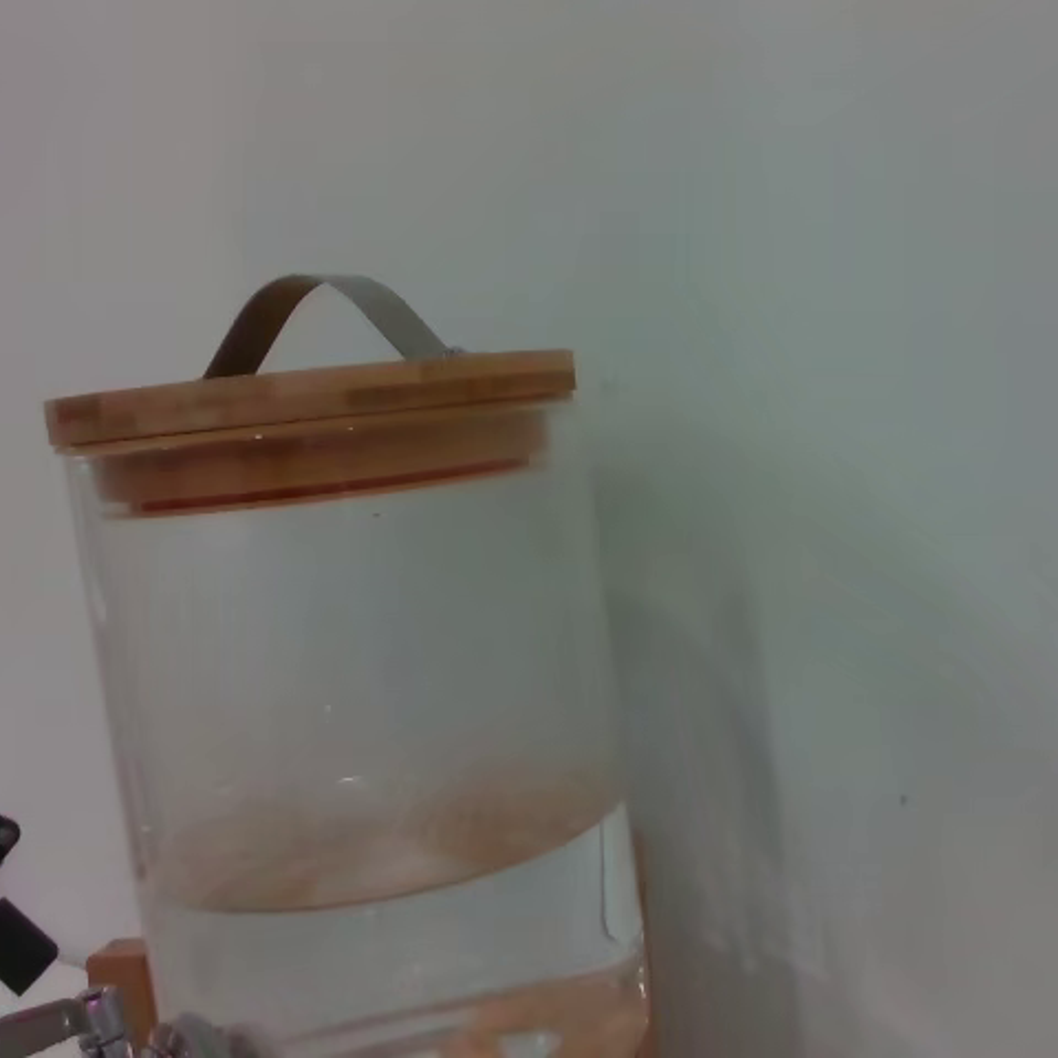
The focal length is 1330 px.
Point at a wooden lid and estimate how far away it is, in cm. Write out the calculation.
Pixel: (307, 406)
Opposite edges: (48, 426), (574, 369)
Size in the image = √((574 − 48)² + (426 − 369)²) = 529 px
Real size ≈ 14.3 cm
Depth = focal length × real size / size in the image = 1330 × 14.3 / 529 = 36.0 cm
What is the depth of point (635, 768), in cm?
52.2
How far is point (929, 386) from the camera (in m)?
0.417
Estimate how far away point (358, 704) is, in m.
0.369
